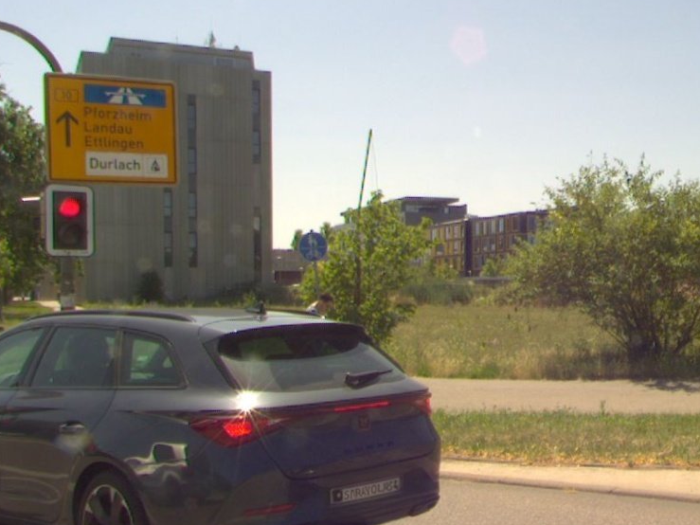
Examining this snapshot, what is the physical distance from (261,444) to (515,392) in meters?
10.5

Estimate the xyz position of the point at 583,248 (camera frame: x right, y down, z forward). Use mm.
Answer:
(4694, -281, 18395)

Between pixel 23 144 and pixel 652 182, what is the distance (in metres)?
26.6

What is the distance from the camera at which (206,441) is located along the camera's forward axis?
4.66 metres

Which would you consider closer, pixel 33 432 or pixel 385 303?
pixel 33 432

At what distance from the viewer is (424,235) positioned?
21.3 meters

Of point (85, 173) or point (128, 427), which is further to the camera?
point (85, 173)

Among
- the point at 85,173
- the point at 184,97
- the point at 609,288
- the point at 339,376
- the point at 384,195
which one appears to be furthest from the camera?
the point at 384,195

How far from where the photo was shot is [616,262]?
16.8 metres

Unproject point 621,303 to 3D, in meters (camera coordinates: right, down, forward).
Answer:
(4.93, 0.72, 16.42)

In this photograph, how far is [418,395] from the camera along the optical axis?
208 inches

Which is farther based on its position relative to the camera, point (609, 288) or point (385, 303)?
point (385, 303)

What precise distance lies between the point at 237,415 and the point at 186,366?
48 centimetres

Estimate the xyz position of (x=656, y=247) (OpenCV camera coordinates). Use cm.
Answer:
(581, -29, 1703)

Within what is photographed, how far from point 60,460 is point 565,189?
14.1m

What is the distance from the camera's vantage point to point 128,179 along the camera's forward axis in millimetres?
14623

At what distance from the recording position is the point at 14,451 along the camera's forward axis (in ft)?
18.9

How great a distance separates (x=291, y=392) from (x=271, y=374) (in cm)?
65

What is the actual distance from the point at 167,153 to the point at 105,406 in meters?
9.86

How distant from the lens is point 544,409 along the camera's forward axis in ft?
38.2

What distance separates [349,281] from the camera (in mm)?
21263

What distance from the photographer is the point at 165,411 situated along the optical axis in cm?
485

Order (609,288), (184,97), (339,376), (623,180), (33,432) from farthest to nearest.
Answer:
(623,180) → (184,97) → (609,288) → (33,432) → (339,376)
